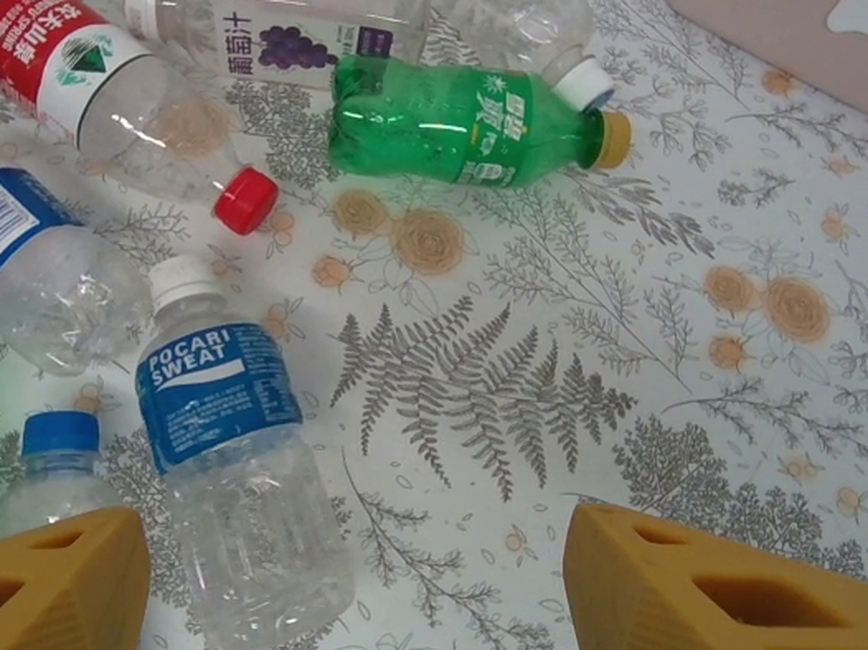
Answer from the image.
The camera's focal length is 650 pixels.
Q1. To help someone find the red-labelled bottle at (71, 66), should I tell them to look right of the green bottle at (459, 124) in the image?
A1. no

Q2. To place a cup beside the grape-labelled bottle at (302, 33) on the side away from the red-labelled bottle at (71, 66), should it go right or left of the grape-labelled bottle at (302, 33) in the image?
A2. right

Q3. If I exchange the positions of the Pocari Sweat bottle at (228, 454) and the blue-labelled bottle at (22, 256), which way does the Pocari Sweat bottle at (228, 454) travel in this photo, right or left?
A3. left

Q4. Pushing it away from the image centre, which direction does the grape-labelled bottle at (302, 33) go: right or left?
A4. left

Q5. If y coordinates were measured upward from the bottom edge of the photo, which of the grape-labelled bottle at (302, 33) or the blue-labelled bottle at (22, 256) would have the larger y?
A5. the grape-labelled bottle

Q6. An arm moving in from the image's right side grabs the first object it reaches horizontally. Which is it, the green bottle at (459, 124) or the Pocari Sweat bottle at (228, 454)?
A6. the green bottle

